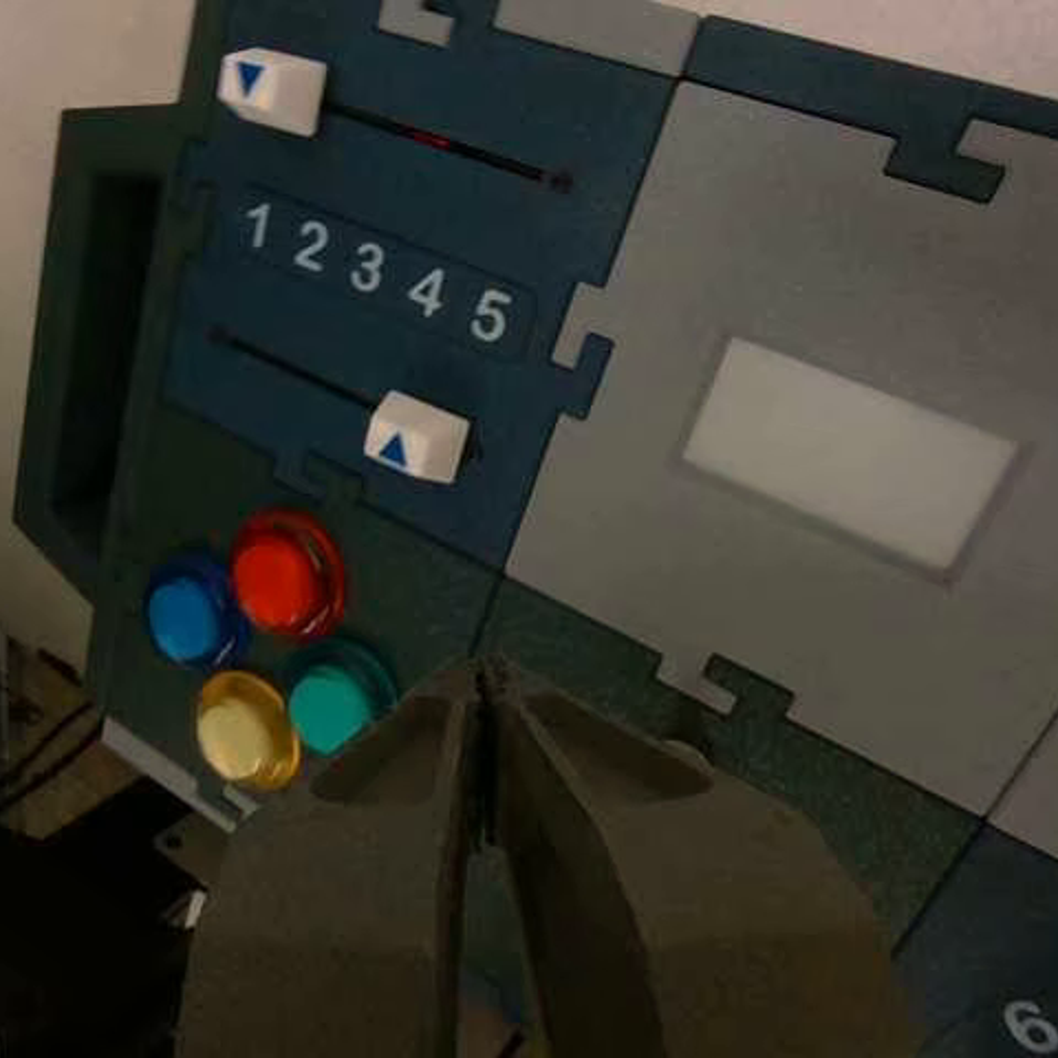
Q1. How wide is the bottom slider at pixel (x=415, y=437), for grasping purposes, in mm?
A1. My estimate is 20 mm.

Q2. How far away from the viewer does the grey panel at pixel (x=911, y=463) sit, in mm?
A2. Depth: 155 mm.

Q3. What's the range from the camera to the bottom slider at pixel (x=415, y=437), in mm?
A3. The bottom slider at pixel (x=415, y=437) sits about 183 mm away.

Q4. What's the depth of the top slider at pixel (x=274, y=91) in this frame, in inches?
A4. Looks like 7.1 in.

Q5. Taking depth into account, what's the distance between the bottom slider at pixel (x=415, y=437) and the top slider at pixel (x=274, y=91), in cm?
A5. Approximately 7.2 cm.

